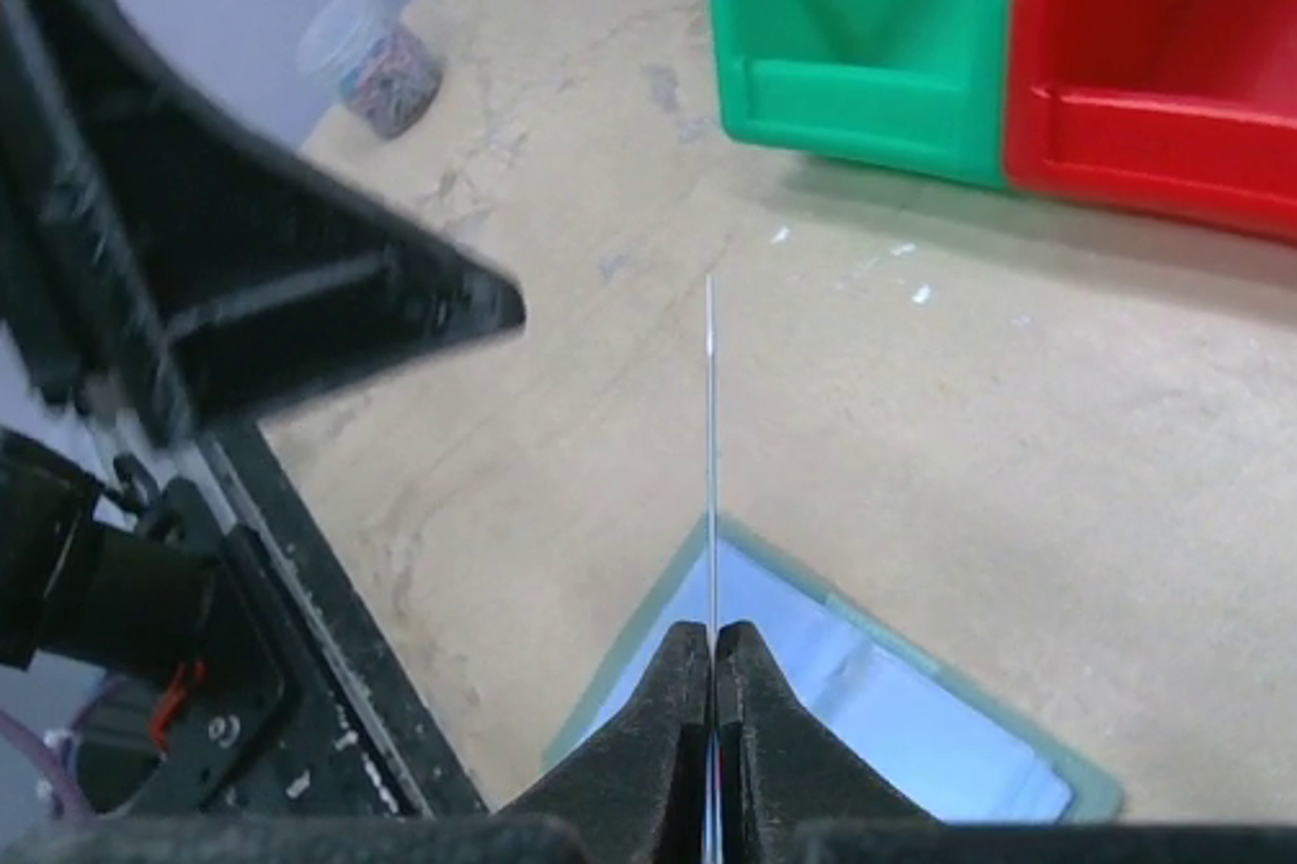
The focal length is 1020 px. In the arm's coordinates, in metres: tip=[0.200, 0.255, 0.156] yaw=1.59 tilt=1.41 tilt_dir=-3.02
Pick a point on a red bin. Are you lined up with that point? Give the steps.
Red bin: pixel (1195, 55)
Going straight down, the gripper lands at: (1023, 821)
Gap right in the picture: about 0.089 m
Gap up in the picture: about 0.213 m
Picture right, in the arm's axes = (cos(yaw), sin(yaw)) = (cos(1.59), sin(1.59)) = (-0.019, 1.000)
Picture up, in the arm's axes = (-sin(yaw), cos(yaw)) = (-1.000, -0.019)
Move = gap right * picture right + gap up * picture up = 0.089 * (-0.019, 1.000) + 0.213 * (-1.000, -0.019) = (-0.215, 0.085) m
Goal = tip + move = (0.200, 0.255) + (-0.215, 0.085) = (-0.015, 0.340) m
Distance to move = sqrt((-0.215)^2 + 0.085^2) = 0.231 m
Lined up (within 0.02 m)? 0.231 >= 0.02, so no
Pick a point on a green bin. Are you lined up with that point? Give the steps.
Green bin: pixel (862, 29)
Going straight down, the gripper lands at: (1023, 821)
Gap right in the picture: about -0.012 m
Gap up in the picture: about 0.294 m
Picture right, in the arm's axes = (cos(yaw), sin(yaw)) = (cos(1.59), sin(1.59)) = (-0.019, 1.000)
Picture up, in the arm's axes = (-sin(yaw), cos(yaw)) = (-1.000, -0.019)
Move = gap right * picture right + gap up * picture up = -0.012 * (-0.019, 1.000) + 0.294 * (-1.000, -0.019) = (-0.294, -0.018) m
Goal = tip + move = (0.200, 0.255) + (-0.294, -0.018) = (-0.094, 0.237) m
Distance to move = sqrt((-0.294)^2 + (-0.018)^2) = 0.295 m
Lined up (within 0.02 m)? 0.295 >= 0.02, so no
